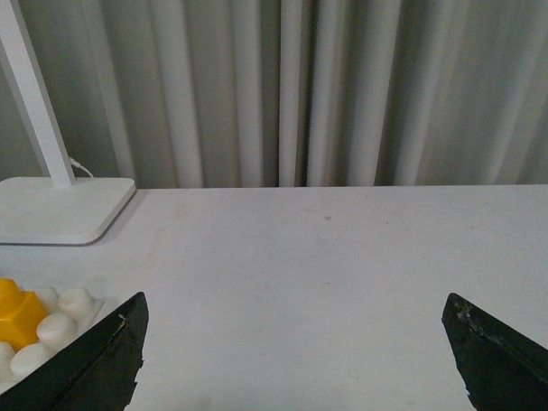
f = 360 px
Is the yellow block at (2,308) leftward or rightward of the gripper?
left
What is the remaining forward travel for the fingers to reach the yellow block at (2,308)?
11.2 centimeters
